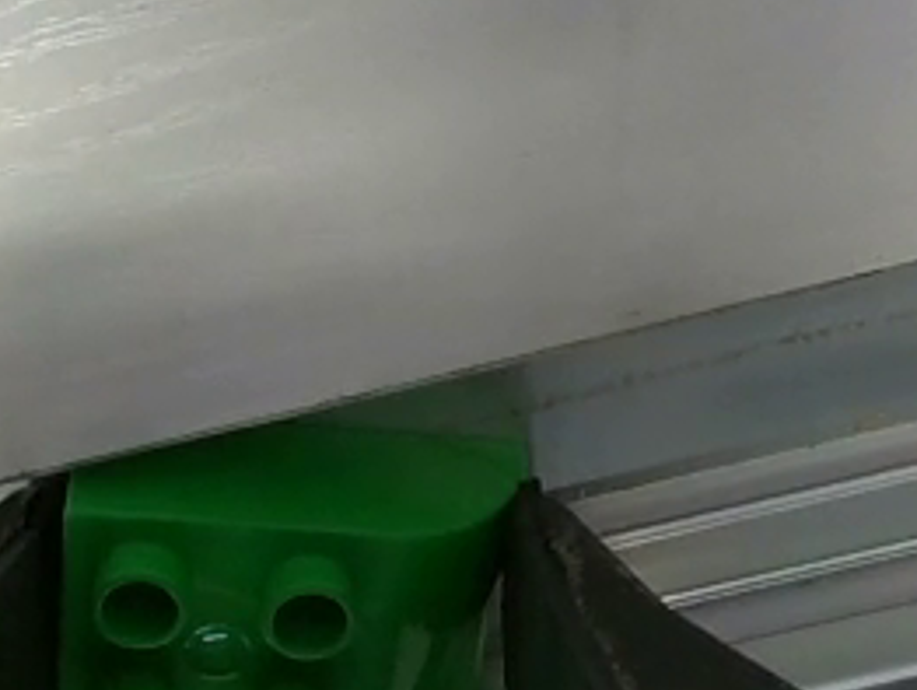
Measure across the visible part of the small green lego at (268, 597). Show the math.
True size ≈ 4.1 cm
Opposite edges: (64, 580), (482, 615)
Size in pixels = √((482 − 64)² + (615 − 580)²) = 419 px
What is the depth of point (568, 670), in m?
0.10
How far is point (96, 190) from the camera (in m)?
0.12
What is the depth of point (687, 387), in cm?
14.6
